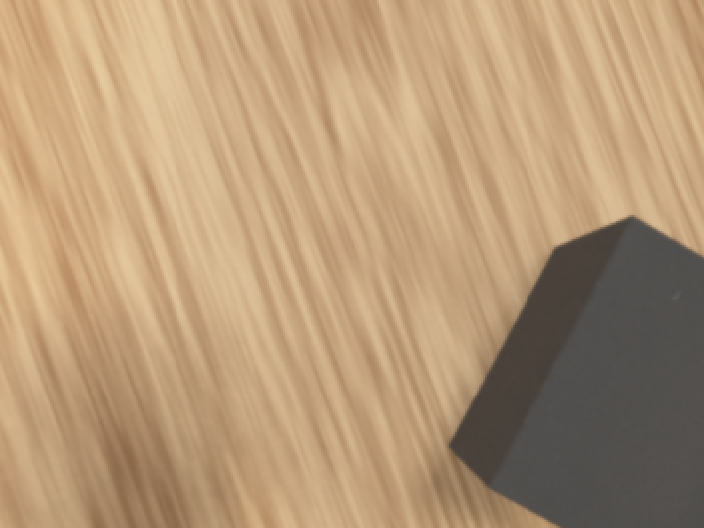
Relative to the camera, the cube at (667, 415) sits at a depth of 4 in.
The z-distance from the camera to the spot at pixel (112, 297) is 6 in.
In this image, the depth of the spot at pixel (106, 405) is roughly 6 in.
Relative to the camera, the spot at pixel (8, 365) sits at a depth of 6 in.
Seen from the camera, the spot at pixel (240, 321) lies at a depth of 6 in.
